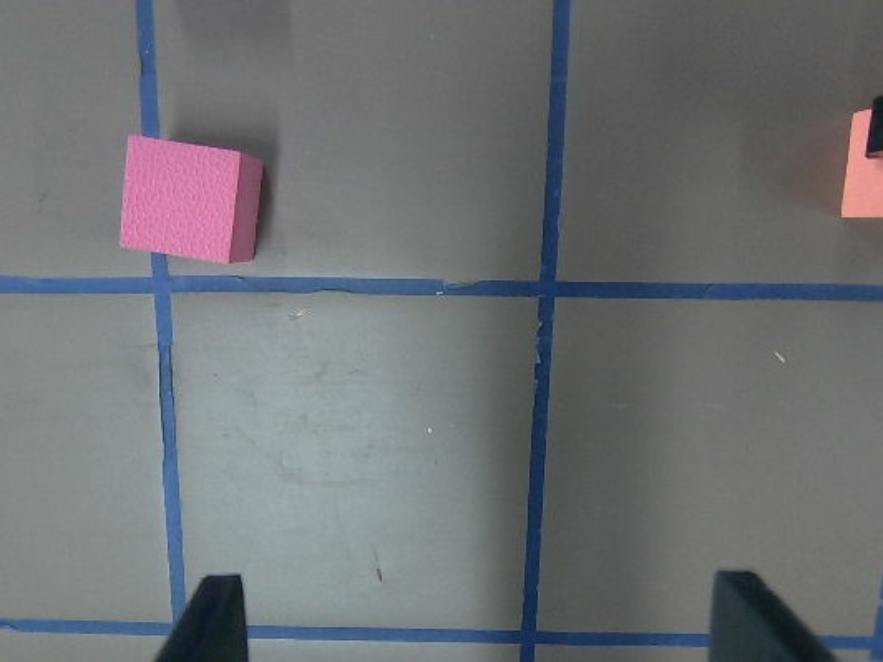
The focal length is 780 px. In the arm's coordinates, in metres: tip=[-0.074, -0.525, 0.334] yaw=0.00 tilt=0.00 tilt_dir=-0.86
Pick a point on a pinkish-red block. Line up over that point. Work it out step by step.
Pinkish-red block: at (188, 206)
Where the gripper would land: (451, 345)
Offset right in the picture ≈ -0.141 m
Offset up in the picture ≈ 0.086 m
Picture right, in the arm's axes = (cos(yaw), sin(yaw)) = (cos(0.00), sin(0.00)) = (1.000, 0.000)
Picture up, in the arm's axes = (-sin(yaw), cos(yaw)) = (0.000, 1.000)
Move = offset right * picture right + offset up * picture up = -0.141 * (1.000, 0.000) + 0.086 * (0.000, 1.000) = (-0.141, 0.086) m
Target = tip + move = (-0.074, -0.525) + (-0.141, 0.086) = (-0.215, -0.439) m
Length of the move = sqrt((-0.141)^2 + 0.086^2) = 0.165 m
Lined up already (within 0.02 m)? 0.165 >= 0.02, so no
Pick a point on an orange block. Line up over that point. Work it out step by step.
Orange block: at (882, 186)
Where the gripper would land: (451, 345)
Offset right in the picture ≈ 0.243 m
Offset up in the picture ≈ 0.093 m
Picture right, in the arm's axes = (cos(yaw), sin(yaw)) = (cos(0.00), sin(0.00)) = (1.000, 0.000)
Picture up, in the arm's axes = (-sin(yaw), cos(yaw)) = (0.000, 1.000)
Move = offset right * picture right + offset up * picture up = 0.243 * (1.000, 0.000) + 0.093 * (0.000, 1.000) = (0.243, 0.093) m
Target = tip + move = (-0.074, -0.525) + (0.243, 0.093) = (0.169, -0.432) m
Length of the move = sqrt(0.243^2 + 0.093^2) = 0.260 m
Lined up already (within 0.02 m)? 0.260 >= 0.02, so no
